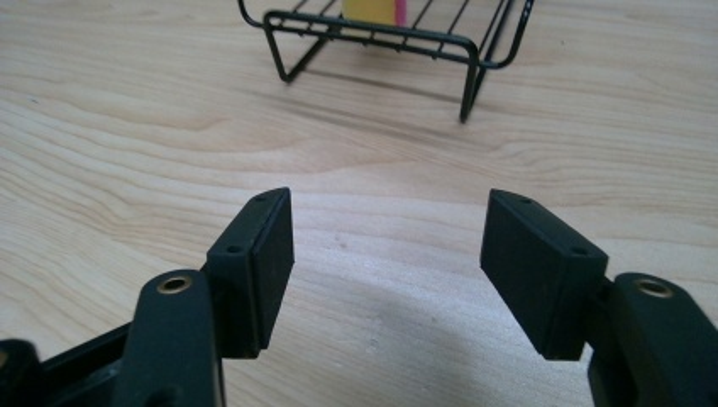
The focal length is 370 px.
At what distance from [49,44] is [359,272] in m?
0.31

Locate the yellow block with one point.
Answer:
(368, 7)

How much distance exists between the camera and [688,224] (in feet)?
0.47

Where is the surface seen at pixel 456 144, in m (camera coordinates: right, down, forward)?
(0.048, -0.028, 0.180)

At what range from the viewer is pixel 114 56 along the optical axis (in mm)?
261

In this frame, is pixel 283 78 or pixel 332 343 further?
pixel 283 78

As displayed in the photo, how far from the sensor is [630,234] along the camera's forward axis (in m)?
0.14

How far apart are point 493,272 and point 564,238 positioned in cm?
2.4

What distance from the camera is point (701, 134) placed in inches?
6.69

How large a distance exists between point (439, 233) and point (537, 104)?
3.79 inches

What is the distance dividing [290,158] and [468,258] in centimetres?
9.8

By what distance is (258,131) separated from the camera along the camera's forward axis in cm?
19.9

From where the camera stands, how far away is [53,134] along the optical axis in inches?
8.49

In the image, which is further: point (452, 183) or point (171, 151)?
point (171, 151)

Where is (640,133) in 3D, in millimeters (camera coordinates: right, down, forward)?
(134, -33, 174)

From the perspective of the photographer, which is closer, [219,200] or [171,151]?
[219,200]

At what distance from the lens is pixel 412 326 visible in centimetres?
13.1

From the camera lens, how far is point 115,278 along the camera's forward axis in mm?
155
